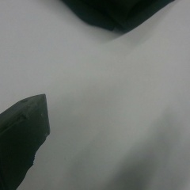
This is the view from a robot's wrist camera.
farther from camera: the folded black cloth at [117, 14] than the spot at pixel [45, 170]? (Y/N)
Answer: Y.
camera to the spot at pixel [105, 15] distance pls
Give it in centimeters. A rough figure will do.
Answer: 20 centimeters.
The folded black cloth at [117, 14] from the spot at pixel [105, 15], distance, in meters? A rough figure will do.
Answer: 0.03 meters.
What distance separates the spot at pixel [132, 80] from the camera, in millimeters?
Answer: 161 millimeters.
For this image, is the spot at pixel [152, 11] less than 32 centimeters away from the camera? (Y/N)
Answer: Y.
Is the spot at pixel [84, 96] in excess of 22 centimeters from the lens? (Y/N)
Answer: N.
